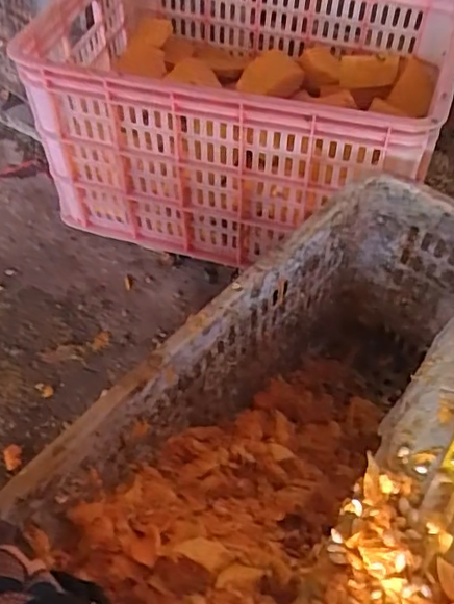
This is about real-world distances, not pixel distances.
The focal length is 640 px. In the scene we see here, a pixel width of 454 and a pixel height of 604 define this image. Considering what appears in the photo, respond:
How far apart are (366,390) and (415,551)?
0.412 m

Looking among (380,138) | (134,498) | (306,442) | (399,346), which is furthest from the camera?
(399,346)

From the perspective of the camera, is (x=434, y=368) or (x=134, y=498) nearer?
(x=434, y=368)

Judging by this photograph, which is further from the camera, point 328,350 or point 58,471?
point 328,350

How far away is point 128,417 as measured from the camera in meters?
0.545

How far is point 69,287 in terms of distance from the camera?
3.198ft

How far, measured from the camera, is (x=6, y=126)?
1.174 meters

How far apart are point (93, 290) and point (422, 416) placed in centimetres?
61.1

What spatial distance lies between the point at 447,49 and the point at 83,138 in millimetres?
490

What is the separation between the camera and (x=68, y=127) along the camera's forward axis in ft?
2.663

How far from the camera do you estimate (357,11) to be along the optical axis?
2.862 ft

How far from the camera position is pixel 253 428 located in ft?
2.208

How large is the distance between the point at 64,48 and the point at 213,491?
0.605 metres

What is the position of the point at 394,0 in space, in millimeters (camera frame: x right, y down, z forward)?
(221, -399, 837)

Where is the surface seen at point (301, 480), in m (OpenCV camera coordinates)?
(0.073, 0.175, 0.624)

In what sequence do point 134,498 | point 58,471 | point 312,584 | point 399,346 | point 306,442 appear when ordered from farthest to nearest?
point 399,346 → point 306,442 → point 134,498 → point 58,471 → point 312,584

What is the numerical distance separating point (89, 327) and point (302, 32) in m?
0.546

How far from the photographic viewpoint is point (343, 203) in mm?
643

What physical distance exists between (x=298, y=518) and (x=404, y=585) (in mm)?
202

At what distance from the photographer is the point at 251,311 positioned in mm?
615

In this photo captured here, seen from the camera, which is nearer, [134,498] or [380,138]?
[134,498]

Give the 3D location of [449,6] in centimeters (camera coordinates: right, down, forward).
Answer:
(28.5, -37.9, 81.2)

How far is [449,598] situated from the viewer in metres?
0.398
